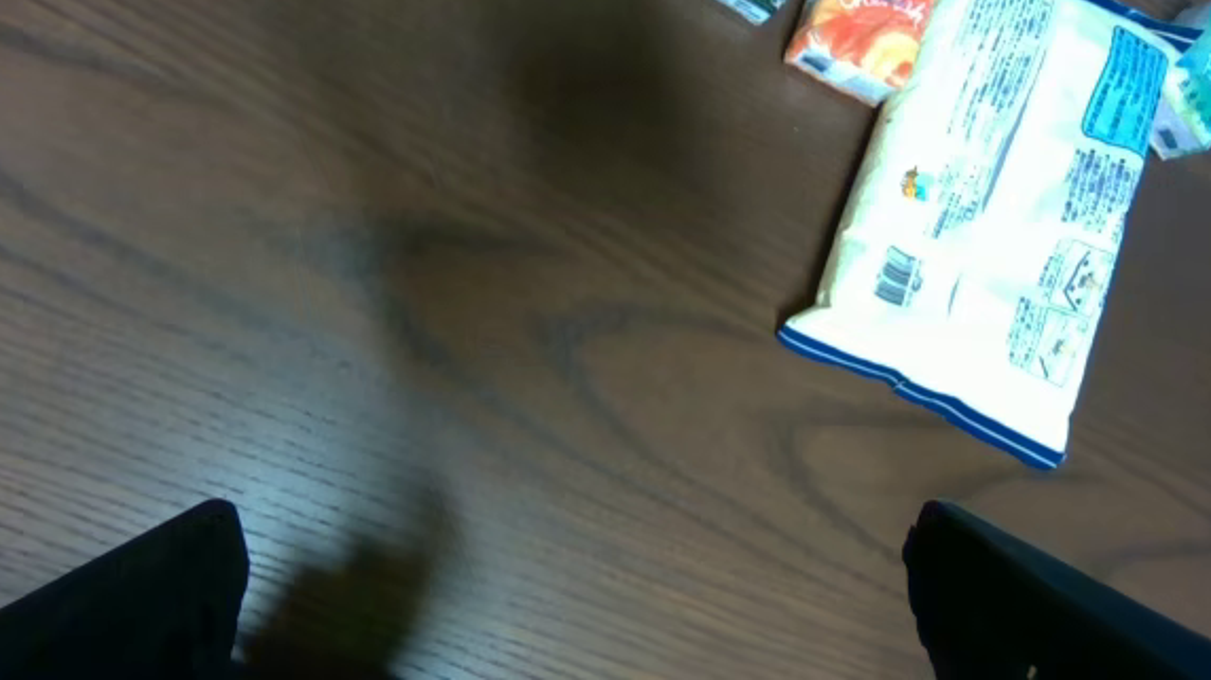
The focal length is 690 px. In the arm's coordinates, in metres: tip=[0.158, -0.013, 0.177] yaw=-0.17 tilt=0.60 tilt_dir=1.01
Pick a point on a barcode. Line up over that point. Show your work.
Barcode: pixel (896, 284)
Where the gripper would land: (450, 426)
Offset right in the picture ≈ 0.186 m
Offset up in the picture ≈ 0.059 m
Picture right, in the arm's axes = (cos(yaw), sin(yaw)) = (cos(-0.17), sin(-0.17)) = (0.986, -0.169)
Picture up, in the arm's axes = (-sin(yaw), cos(yaw)) = (0.169, 0.986)
Move = offset right · picture right + offset up · picture up = 0.186 · (0.986, -0.169) + 0.059 · (0.169, 0.986) = (0.193, 0.027) m
New position = tip + move = (0.158, -0.013) + (0.193, 0.027) = (0.351, 0.014) m
Distance to move = √(0.193² + 0.027²) = 0.195 m
Lined up to begin with (within 0.02 m)? 0.195 ≥ 0.02, so no
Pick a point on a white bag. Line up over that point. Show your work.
White bag: pixel (953, 312)
Where the gripper would land: (450, 426)
Offset right in the picture ≈ 0.209 m
Offset up in the picture ≈ 0.048 m
Picture right, in the arm's axes = (cos(yaw), sin(yaw)) = (cos(-0.17), sin(-0.17)) = (0.986, -0.169)
Picture up, in the arm's axes = (-sin(yaw), cos(yaw)) = (0.169, 0.986)
Move = offset right · picture right + offset up · picture up = 0.209 · (0.986, -0.169) + 0.048 · (0.169, 0.986) = (0.214, 0.012) m
New position = tip + move = (0.158, -0.013) + (0.214, 0.012) = (0.372, -0.001) m
Distance to move = √(0.214² + 0.012²) = 0.214 m
Lined up to begin with (within 0.02 m)? 0.214 ≥ 0.02, so no
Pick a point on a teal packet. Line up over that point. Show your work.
Teal packet: pixel (1203, 90)
Where the gripper would land: (450, 426)
Offset right in the picture ≈ 0.368 m
Offset up in the picture ≈ 0.165 m
Picture right, in the arm's axes = (cos(yaw), sin(yaw)) = (cos(-0.17), sin(-0.17)) = (0.986, -0.169)
Picture up, in the arm's axes = (-sin(yaw), cos(yaw)) = (0.169, 0.986)
Move = offset right · picture right + offset up · picture up = 0.368 · (0.986, -0.169) + 0.165 · (0.169, 0.986) = (0.391, 0.100) m
New position = tip + move = (0.158, -0.013) + (0.391, 0.100) = (0.549, 0.087) m
Distance to move = √(0.391² + 0.100²) = 0.404 m
Lined up to begin with (within 0.02 m)? 0.404 ≥ 0.02, so no
